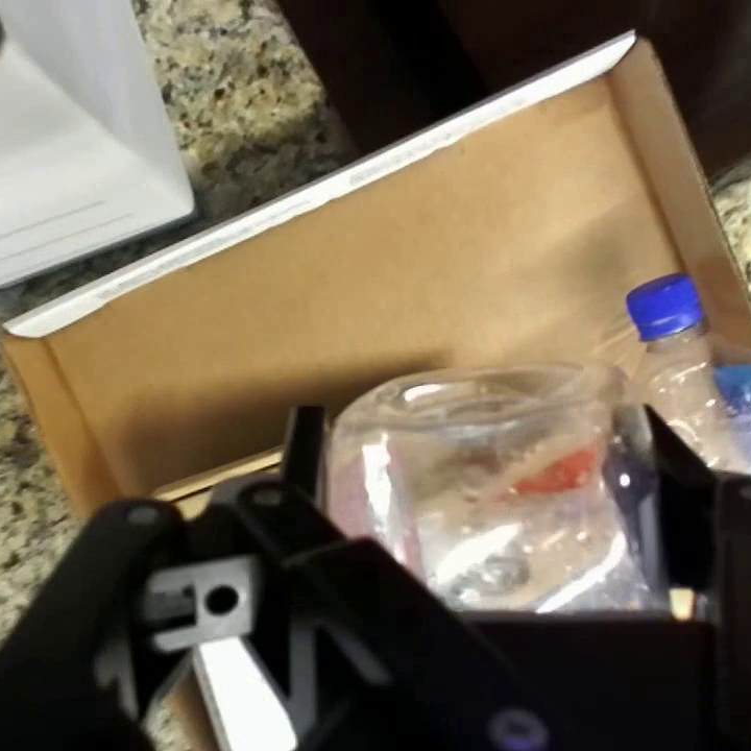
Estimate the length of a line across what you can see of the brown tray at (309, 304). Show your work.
True span: about 32.8 cm
Opposite edges: (50, 457), (705, 192)
Span in pixels = sqrt((705 - 50)^2 + (457 - 192)^2) = 707 px
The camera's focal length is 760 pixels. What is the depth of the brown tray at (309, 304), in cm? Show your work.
Depth = focal length * true span / span in pixels = 760 * 32.8 / 707 = 35.3 cm
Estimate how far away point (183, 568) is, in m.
0.111
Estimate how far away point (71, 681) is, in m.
0.084
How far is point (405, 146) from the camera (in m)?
0.350
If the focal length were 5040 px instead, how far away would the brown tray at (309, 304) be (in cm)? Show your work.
Depth = focal length * true span / span in pixels = 5040 * 32.8 / 707 = 233.8 cm
